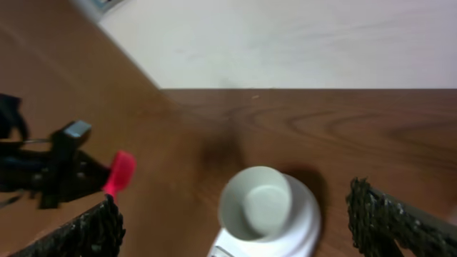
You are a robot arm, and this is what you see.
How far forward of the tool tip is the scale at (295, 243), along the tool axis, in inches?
6.3 inches
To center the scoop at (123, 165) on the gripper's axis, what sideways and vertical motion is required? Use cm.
16.7 centimetres to the left, then 13.7 centimetres down
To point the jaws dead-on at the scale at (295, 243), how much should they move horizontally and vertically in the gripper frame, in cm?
9.8 centimetres to the right, then 21.6 centimetres down
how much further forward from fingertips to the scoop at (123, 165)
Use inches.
9.4 inches
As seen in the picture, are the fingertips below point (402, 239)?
no
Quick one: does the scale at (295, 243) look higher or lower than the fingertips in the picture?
lower
